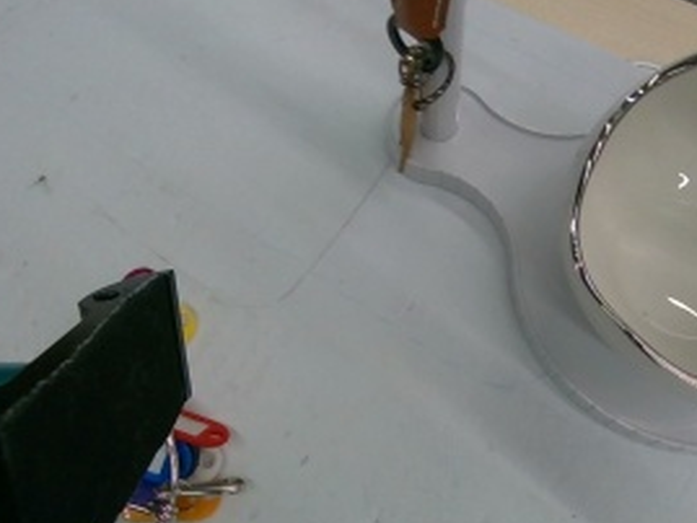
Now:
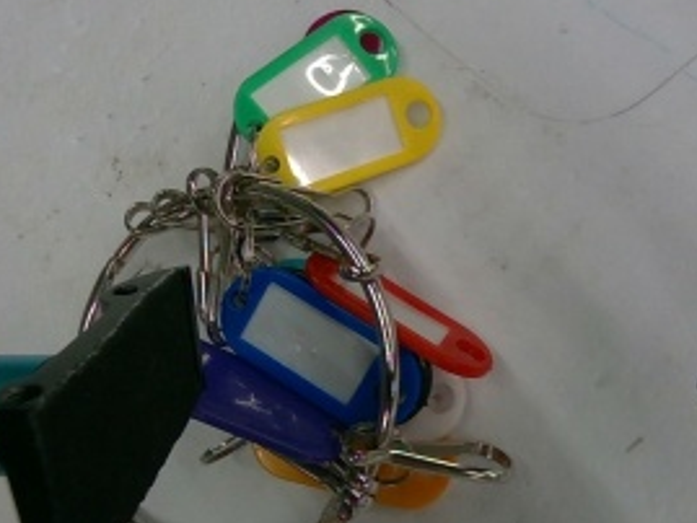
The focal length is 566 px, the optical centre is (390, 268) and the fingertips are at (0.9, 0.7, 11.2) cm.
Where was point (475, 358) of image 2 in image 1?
[219, 436]
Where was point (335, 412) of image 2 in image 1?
[152, 478]
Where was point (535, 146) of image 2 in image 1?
[243, 323]
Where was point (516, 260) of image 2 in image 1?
[240, 382]
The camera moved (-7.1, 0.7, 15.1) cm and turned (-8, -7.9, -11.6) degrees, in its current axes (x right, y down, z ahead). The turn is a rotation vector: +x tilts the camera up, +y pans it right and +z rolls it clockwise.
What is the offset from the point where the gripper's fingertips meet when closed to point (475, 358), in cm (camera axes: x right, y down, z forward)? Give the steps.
In image 1: (219, 436)
Lens distortion: small
Without the rotation = (219, 436) rotated by (8, 7.9, 11.6) degrees = (284, 322)
Shift in x = 284 - 475 = -191 px
Pixels from centre = 284 - 390 = -106 px
Depth = (focal length × move right - pixels from centre × move ahead) / shift = (566 × (-7.1) - (-106) × 15.1) / (-191) = (-4018.6 - (-1600.6)) / (-191) = -2418 / (-191) = 12.7 cm
Right of the camera = (x - centre x) × depth / focal length = (475 - 390) × 12.7 / 566 = 1.9 cm
Down from the camera = (y - centre y) × depth / focal length = (358 - 268) × 12.7 / 566 = 2.0 cm
Offset = (right, down, depth) - fingertips = (1.9, 2.0, 12.7) - (0.9, 0.7, 11.2) = (1.0, 1.3, 1.5) cm
Would closing now pinch that exact spot? maybe
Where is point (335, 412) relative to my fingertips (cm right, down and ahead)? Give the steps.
In image 1: (152, 478)
Lens distortion: small
Without the rotation = (152, 478) rotated by (8, 7.9, 11.6) degrees = (219, 345)
Shift in x = 219 - 335 = -116 px
Pixels from centre = 219 - 390 = -171 px
Depth = (focal length × move right - pixels from centre × move ahead) / shift = (566 × (-7.1) - (-171) × 15.1) / (-116) = (-4018.6 - (-2582.1)) / (-116) = -1436.5 / (-116) = 12.4 cm
Right of the camera = (x - centre x) × depth / focal length = (335 - 390) × 12.4 / 566 = -1.2 cm
Down from the camera = (y - centre y) × depth / focal length = (412 - 268) × 12.4 / 566 = 3.2 cm
Offset = (right, down, depth) - fingertips = (-1.2, 3.2, 12.4) - (0.9, 0.7, 11.2) = (-2.1, 2.5, 1.2) cm
Would closing now pinch that exact spot? no
